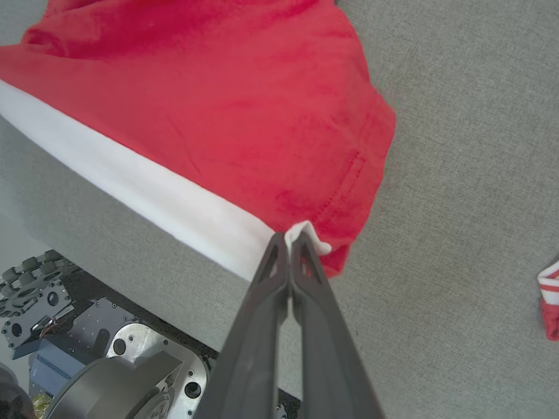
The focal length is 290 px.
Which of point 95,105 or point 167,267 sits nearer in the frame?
point 95,105

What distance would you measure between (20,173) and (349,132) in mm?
301

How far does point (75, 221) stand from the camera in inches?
10.18

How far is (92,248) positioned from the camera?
10.15 inches

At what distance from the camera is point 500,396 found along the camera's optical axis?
17.2 cm

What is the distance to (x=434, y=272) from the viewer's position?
0.594 feet

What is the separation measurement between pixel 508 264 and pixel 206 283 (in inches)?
8.39

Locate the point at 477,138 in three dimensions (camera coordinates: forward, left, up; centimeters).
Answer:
(17.4, -12.7, 4.6)

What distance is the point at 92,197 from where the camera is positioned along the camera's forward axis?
0.249 metres

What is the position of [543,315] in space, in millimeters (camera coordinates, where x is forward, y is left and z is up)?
(166, -168, -68)

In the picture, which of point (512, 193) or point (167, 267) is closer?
point (512, 193)

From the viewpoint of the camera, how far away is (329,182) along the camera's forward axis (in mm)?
181

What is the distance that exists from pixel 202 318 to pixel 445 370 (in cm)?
18.1

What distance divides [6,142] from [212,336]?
0.265 metres

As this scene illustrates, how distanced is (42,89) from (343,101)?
20.6 centimetres

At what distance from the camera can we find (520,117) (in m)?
0.168

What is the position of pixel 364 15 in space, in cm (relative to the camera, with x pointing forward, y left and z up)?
(19.0, -5.9, 13.4)

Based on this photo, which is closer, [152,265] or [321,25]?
[321,25]

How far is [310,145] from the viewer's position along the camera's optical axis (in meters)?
0.180

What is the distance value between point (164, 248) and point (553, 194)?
0.277 metres

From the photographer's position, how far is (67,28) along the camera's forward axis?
0.683ft

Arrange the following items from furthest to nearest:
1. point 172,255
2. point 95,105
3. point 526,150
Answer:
point 172,255, point 95,105, point 526,150

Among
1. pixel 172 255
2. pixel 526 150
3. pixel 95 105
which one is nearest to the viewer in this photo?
pixel 526 150
